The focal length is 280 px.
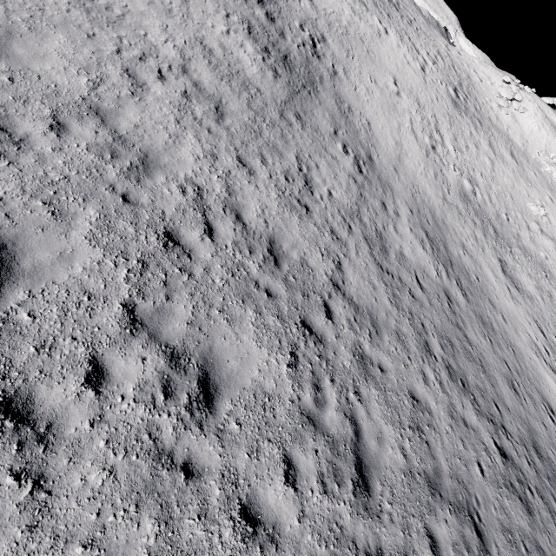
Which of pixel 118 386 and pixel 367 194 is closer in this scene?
pixel 118 386

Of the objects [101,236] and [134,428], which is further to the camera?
[101,236]

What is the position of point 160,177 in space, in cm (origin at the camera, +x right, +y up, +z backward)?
(-311, 265, -734)

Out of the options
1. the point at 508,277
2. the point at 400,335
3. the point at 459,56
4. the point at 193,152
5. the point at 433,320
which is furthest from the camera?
the point at 459,56

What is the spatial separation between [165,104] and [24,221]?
220 inches

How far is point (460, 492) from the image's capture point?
24.9 ft

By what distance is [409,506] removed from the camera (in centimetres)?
658

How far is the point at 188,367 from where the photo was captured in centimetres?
554

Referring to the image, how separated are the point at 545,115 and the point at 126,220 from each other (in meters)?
48.3

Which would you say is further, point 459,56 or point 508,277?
point 459,56

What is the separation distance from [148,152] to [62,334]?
5.15 meters

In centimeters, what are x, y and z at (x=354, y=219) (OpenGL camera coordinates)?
(317, 241, -1145)

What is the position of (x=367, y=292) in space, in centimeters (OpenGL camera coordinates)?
(310, -50, -967)

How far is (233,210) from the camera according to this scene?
815cm

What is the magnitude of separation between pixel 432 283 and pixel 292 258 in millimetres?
7608

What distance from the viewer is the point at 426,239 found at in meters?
14.1

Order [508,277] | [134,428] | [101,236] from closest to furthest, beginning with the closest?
1. [134,428]
2. [101,236]
3. [508,277]

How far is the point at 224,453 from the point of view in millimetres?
5152

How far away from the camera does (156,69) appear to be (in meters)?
9.07

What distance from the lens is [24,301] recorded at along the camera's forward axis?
4.70 meters

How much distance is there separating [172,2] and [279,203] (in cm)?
940

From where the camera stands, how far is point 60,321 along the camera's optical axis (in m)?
4.82

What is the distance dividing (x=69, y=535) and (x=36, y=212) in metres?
5.39
